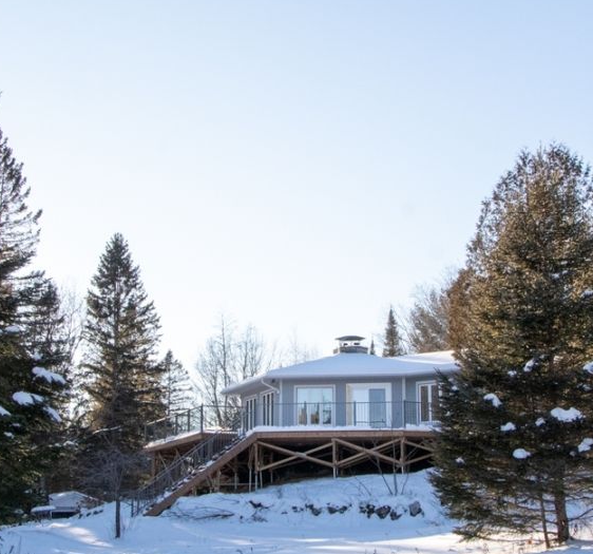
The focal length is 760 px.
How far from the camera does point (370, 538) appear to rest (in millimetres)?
16246

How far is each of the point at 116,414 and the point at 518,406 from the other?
2683 cm

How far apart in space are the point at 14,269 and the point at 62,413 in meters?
19.6

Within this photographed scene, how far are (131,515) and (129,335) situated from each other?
1748cm

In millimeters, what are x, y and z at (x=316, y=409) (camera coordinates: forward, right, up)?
(25818, 674, -4586)

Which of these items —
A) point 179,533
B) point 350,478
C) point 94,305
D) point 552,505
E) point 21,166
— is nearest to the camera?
point 552,505

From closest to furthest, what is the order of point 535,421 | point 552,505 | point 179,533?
point 535,421, point 552,505, point 179,533

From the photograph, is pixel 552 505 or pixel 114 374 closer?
pixel 552 505

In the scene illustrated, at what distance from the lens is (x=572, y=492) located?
1093cm

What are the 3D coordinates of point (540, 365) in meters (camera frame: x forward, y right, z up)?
(11.18, 3.65, -1.33)

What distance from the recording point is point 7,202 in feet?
102

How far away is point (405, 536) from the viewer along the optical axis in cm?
1602

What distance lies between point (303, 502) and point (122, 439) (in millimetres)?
16256

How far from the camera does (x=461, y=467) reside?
1126cm

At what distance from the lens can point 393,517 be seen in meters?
18.9

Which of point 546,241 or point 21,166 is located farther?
point 21,166

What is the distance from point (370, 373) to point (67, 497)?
601 inches

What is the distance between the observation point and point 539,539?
12.0m

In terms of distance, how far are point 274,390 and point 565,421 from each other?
17.0 metres

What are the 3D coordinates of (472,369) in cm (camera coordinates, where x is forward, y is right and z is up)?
(1155, 271, -143)

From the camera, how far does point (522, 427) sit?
429 inches

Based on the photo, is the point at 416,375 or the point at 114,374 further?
the point at 114,374

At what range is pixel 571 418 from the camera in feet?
34.3
